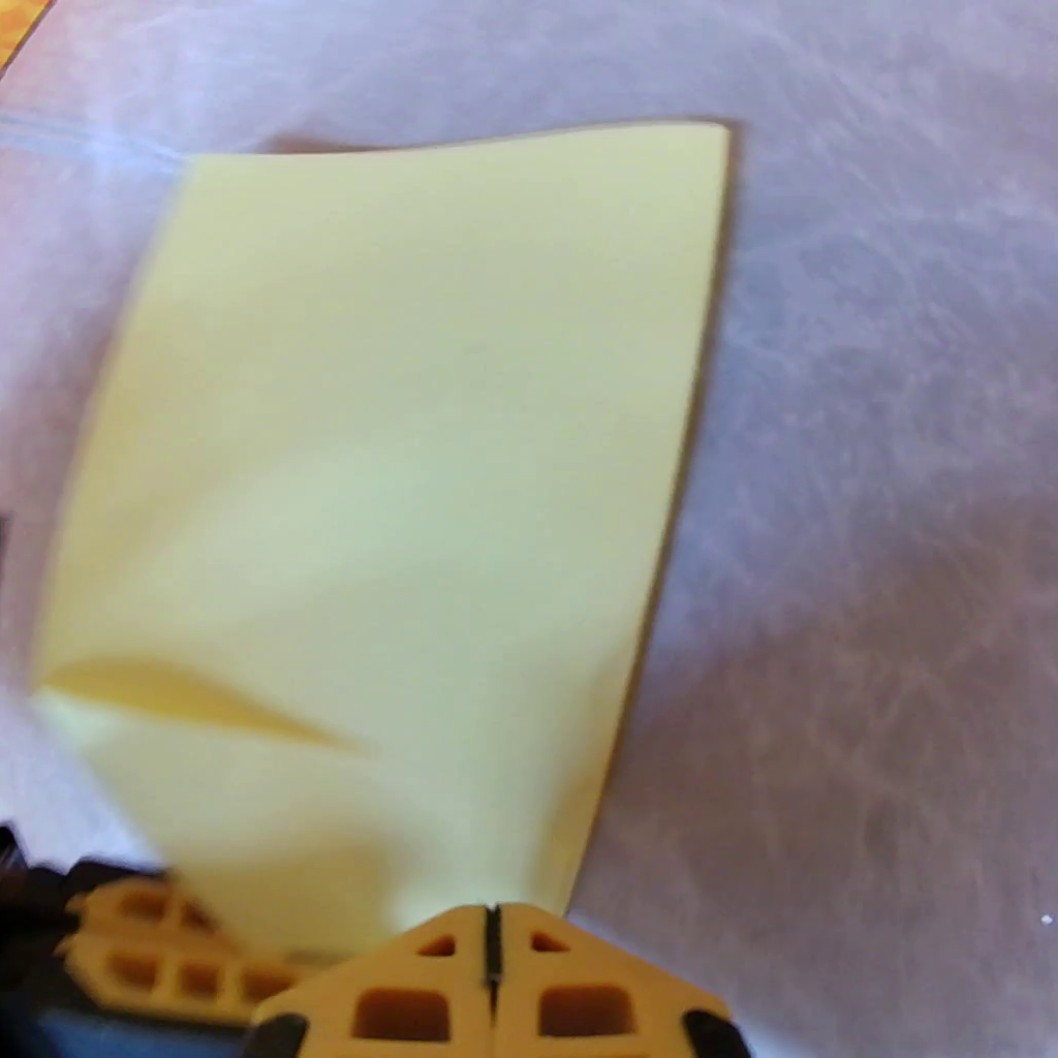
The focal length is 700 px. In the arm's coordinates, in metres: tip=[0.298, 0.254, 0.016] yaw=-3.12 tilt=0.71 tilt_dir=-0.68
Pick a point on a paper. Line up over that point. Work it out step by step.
Paper: pixel (387, 466)
Going straight down, the gripper lands at: (525, 890)
Offset right in the picture ≈ -0.021 m
Offset up in the picture ≈ 0.063 m
Picture right, in the arm's axes = (cos(yaw), sin(yaw)) = (cos(-3.12), sin(-3.12)) = (-1.000, -0.022)
Picture up, in the arm's axes = (-sin(yaw), cos(yaw)) = (0.022, -1.000)
Move = offset right · picture right + offset up · picture up = -0.021 · (-1.000, -0.022) + 0.063 · (0.022, -1.000) = (0.022, -0.063) m
Target = tip + move = (0.298, 0.254) + (0.022, -0.063) = (0.320, 0.191) m
Length of the move = √(0.022² + (-0.063)²) = 0.067 m
Lined up before the move (within 0.02 m)? 0.067 ≥ 0.02, so no
